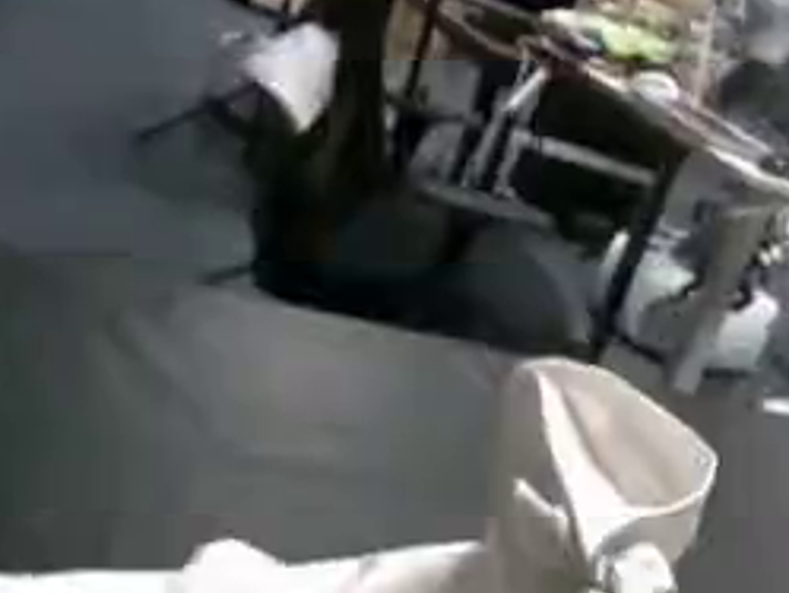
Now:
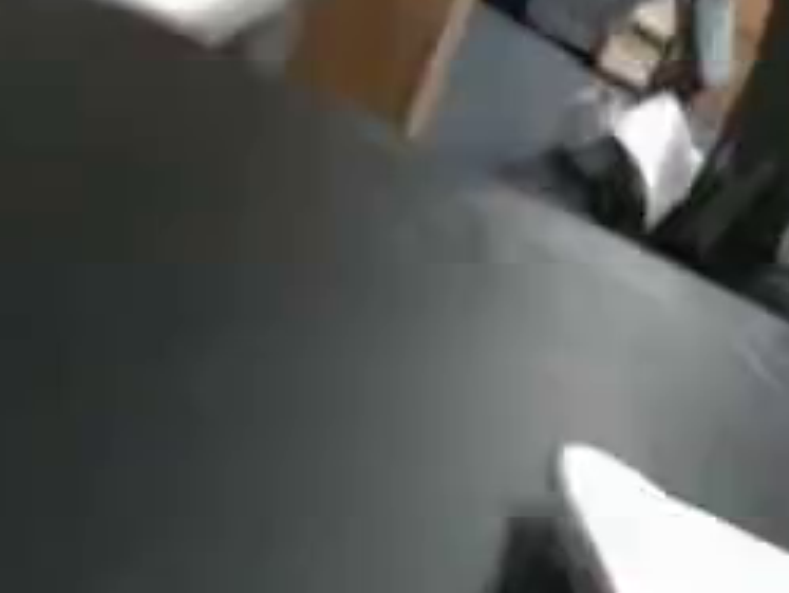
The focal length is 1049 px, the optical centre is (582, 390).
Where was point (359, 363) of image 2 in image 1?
out of view
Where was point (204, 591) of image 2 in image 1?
out of view
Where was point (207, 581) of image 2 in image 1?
out of view
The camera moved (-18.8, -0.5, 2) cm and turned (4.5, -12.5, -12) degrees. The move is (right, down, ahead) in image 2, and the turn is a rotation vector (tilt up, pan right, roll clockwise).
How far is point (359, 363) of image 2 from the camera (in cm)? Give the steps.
Match in image 1: out of view, so can't triangulate
Depth by eye: about 33.6 cm
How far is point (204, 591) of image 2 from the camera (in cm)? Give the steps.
Match in image 1: out of view, so can't triangulate
Depth by eye: about 22.2 cm
